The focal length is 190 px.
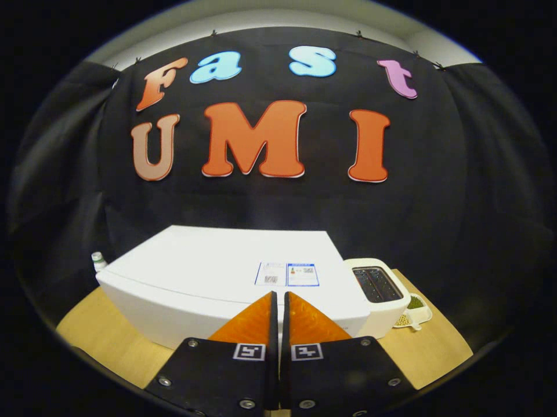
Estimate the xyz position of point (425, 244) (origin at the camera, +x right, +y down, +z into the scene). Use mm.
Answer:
(609, 164, 599)

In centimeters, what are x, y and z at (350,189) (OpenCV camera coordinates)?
(23.3, -7.4, 58.1)

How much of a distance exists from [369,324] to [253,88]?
31.05 inches

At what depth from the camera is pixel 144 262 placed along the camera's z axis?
233 mm

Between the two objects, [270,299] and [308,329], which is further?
[270,299]

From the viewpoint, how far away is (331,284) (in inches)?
8.28

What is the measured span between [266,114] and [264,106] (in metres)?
0.039

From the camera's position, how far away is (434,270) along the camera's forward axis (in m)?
0.607

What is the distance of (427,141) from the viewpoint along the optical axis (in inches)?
20.12

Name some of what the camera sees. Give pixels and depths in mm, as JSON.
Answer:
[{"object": "closed microwave", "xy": [227, 278], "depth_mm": 220}]

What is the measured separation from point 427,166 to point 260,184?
2.050ft

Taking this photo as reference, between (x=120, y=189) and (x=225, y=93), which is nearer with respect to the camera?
(x=225, y=93)

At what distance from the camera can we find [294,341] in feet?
0.241

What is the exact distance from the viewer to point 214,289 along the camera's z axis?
19.5 centimetres

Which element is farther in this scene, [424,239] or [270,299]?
[424,239]

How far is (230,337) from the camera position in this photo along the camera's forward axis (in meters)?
0.076

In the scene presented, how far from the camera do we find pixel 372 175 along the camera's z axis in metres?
0.565

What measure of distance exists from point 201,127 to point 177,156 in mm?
142
